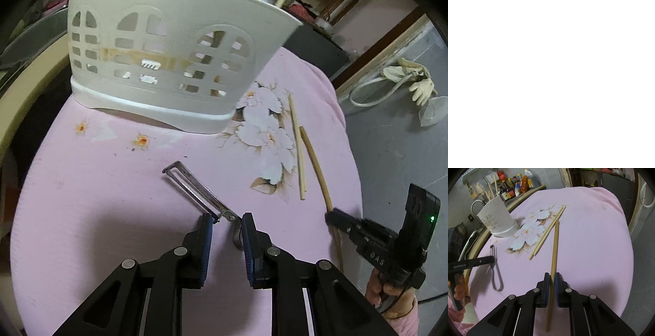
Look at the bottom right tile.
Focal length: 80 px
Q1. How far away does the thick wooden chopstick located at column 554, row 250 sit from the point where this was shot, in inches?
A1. 5.7 inches.

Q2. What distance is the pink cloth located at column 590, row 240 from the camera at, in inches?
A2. 5.4 inches.

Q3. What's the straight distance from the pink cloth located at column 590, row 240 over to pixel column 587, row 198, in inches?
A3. 8.1 inches.

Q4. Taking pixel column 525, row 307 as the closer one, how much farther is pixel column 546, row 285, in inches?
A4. 1.4 inches.

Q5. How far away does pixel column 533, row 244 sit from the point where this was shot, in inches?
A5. 6.8 inches.

